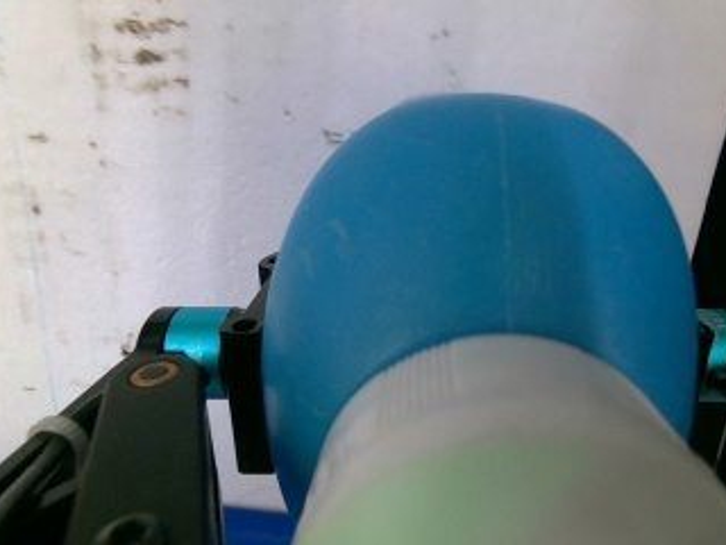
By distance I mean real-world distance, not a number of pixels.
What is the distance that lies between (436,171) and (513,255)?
0.063 feet

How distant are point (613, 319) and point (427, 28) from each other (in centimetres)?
15.5

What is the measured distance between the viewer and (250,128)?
0.21 metres

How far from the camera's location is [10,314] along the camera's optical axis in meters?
0.25

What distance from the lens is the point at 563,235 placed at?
0.08 meters

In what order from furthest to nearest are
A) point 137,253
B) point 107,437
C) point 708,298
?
point 708,298, point 137,253, point 107,437

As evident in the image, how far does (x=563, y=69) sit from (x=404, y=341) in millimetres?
165

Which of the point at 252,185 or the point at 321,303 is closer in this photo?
the point at 321,303

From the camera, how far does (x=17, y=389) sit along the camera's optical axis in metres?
0.26

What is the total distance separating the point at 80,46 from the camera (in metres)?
0.21

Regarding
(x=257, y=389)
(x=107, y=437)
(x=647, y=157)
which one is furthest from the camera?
(x=647, y=157)

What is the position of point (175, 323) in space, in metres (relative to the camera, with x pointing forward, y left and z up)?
(0.106, 0.039, -0.011)

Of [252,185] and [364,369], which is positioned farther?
[252,185]

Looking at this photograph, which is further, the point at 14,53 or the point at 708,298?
the point at 708,298

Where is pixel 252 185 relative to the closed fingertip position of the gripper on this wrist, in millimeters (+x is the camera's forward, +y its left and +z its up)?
(105, 65, 45)

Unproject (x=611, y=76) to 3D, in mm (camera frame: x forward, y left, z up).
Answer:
(190, -100, 79)

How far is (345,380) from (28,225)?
0.709 feet

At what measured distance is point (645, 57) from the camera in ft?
0.61

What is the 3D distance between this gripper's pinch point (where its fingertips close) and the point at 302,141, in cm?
12.3

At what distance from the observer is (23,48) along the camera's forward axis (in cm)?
20.8

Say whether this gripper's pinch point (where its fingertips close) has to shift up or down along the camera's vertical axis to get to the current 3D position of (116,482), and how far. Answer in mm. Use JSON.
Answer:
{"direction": "down", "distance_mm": 19}

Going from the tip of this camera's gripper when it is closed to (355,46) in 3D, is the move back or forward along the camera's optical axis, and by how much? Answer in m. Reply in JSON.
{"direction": "forward", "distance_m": 0.084}

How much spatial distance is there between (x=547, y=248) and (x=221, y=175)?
17.0cm

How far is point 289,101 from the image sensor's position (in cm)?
20.5

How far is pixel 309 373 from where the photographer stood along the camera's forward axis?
84 mm

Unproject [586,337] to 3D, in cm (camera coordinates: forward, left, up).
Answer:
(7.5, -3.5, -1.0)
